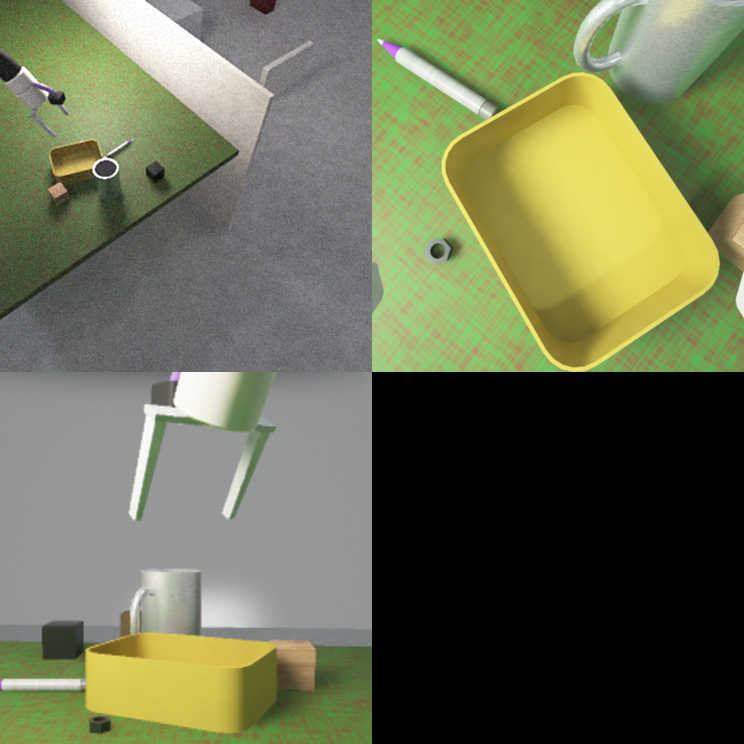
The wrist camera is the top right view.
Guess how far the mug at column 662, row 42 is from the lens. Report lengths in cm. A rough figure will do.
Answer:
20 centimetres
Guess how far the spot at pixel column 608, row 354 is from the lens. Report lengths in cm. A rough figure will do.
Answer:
20 centimetres
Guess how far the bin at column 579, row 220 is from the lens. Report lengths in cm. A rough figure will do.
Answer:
26 centimetres
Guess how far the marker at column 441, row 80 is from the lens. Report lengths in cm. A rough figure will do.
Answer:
26 centimetres
